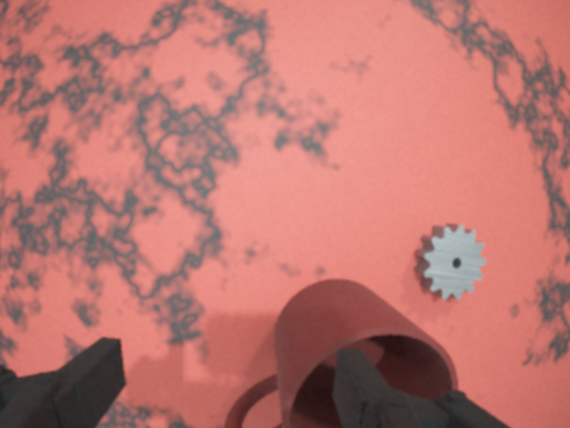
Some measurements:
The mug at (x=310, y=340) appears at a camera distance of 5.5 in.
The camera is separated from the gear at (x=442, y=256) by 8.1 in.
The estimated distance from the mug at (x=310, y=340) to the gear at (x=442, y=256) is 4.5 in.
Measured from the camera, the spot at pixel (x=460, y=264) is 8.2 in away.
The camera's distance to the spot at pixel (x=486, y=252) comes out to 8.9 in.
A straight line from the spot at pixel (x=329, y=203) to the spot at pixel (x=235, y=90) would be 3.6 in long.
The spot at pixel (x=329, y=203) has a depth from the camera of 8.6 in.
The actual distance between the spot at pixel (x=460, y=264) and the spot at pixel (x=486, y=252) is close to 1.5 in.
